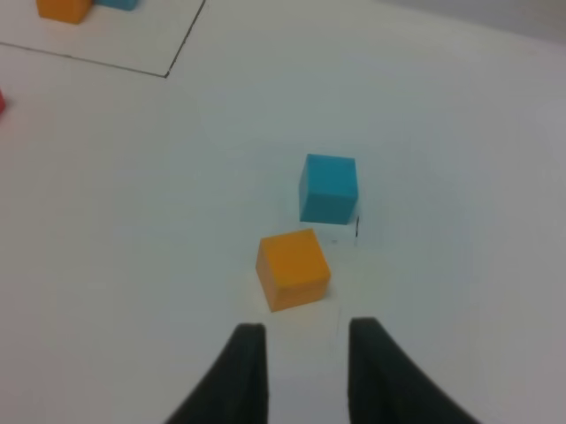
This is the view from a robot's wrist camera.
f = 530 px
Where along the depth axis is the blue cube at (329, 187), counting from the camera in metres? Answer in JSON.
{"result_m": 0.415}

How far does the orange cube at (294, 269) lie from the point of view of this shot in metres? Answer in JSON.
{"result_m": 0.367}

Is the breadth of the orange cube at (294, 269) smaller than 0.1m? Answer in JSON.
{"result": true}

